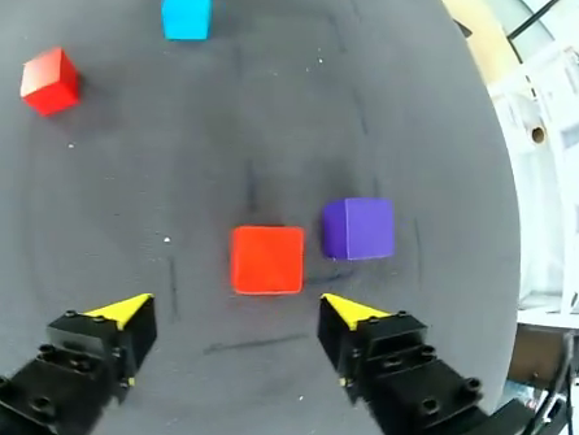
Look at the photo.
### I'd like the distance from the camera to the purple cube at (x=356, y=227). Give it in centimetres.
13.3 cm

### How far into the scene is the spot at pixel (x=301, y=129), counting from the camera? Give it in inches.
6.3 in

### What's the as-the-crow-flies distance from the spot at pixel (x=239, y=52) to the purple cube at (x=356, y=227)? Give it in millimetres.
132 mm

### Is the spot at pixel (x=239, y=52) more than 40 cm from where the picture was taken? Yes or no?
no

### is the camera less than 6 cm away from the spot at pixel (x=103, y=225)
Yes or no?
no

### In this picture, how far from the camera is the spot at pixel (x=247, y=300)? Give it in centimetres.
14.0 cm

